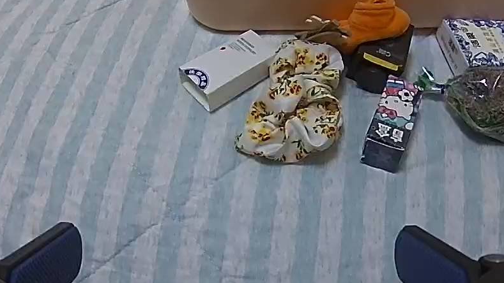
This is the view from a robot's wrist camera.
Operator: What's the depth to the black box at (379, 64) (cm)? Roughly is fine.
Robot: 29 cm
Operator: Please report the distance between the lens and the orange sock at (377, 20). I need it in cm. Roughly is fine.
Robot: 28 cm
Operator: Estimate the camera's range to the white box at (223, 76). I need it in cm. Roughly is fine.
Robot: 29 cm
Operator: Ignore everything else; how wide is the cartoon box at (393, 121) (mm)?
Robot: 24 mm
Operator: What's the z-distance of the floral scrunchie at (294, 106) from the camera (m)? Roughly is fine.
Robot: 0.27 m
